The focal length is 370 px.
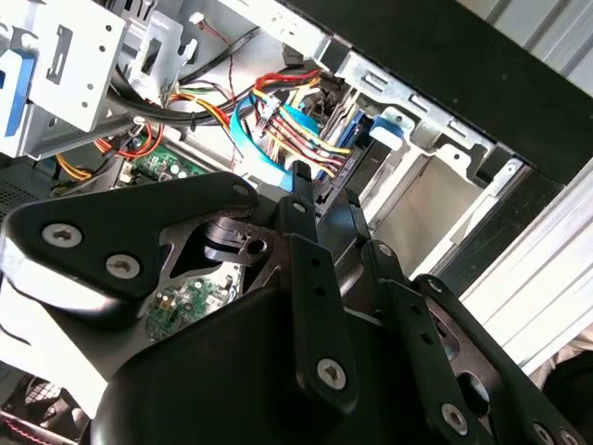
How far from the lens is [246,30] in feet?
1.02

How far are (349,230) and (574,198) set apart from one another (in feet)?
1.10

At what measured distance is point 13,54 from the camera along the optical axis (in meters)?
0.17

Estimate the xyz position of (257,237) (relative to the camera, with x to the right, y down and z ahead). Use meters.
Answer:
(-0.011, 0.005, 0.109)

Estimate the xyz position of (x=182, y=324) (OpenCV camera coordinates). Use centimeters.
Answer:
(-13.2, 12.1, 42.9)

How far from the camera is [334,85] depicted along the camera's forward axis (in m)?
0.29

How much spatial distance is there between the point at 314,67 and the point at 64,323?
0.800 ft

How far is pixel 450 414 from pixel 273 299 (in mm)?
42

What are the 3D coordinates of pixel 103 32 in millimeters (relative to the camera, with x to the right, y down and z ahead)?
(-92, -90, 174)

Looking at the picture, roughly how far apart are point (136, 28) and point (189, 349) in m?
0.33

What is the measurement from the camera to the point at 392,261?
0.12 meters

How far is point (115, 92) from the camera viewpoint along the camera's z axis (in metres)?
0.24

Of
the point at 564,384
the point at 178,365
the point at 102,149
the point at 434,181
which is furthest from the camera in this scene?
the point at 564,384

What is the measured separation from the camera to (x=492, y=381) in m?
0.09

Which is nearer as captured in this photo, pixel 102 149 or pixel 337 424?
pixel 337 424

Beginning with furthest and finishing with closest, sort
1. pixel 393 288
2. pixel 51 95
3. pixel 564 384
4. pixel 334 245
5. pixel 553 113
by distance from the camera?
pixel 564 384, pixel 51 95, pixel 553 113, pixel 334 245, pixel 393 288

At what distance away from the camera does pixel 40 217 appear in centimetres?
6.9

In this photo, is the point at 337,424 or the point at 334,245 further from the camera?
the point at 334,245

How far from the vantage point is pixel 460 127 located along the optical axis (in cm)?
17.3

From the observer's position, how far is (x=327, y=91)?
0.30 meters

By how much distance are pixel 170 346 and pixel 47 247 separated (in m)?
0.03

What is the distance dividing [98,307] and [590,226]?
0.45m

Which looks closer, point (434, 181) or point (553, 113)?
point (553, 113)
